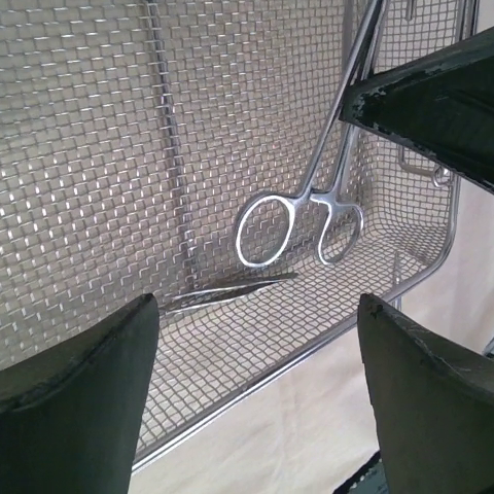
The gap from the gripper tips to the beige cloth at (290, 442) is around 25.7 centimetres.
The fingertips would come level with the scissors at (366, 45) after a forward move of 7.5 centimetres.
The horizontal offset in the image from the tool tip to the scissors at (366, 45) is 4.0 centimetres right.
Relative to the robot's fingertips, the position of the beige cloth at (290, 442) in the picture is lower.
